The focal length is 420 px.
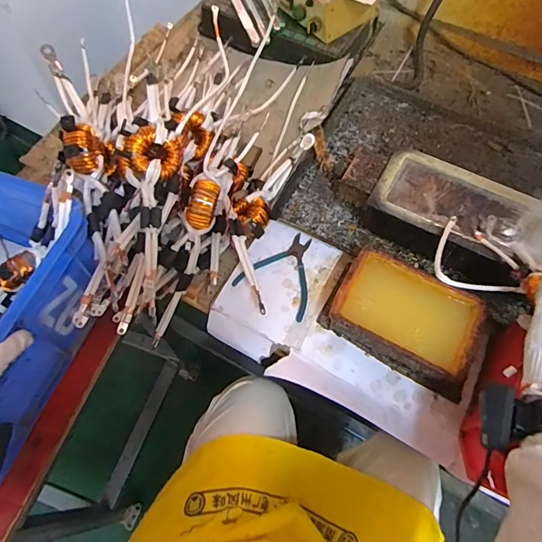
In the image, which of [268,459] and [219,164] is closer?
[268,459]

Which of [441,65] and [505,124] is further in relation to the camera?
[441,65]

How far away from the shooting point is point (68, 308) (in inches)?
26.58

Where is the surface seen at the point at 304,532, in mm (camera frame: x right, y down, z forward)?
(46, 352, 567)

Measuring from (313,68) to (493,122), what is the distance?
38.4 centimetres

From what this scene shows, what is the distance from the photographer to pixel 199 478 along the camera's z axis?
589 mm

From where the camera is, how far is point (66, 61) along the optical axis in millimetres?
1325

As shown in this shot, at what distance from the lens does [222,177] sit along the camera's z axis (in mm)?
702

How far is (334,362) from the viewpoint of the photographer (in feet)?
2.05

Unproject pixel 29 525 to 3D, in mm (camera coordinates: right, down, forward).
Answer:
(-450, 475, 806)

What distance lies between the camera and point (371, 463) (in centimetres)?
62.9

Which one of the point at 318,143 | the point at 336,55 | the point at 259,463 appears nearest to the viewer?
the point at 259,463

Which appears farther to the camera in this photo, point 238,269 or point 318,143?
point 318,143

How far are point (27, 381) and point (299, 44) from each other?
2.714 ft

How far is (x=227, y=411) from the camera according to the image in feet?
2.22

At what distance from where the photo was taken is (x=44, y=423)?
67.1 centimetres

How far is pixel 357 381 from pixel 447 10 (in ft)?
2.78

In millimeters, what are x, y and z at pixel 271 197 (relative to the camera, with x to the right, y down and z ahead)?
(1, -130, 744)

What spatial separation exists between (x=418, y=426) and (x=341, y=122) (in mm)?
574

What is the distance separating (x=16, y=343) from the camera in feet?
1.74

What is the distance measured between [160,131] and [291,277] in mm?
296

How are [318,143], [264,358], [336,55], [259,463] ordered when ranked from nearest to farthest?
[259,463] < [264,358] < [318,143] < [336,55]

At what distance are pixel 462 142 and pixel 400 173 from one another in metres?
0.23
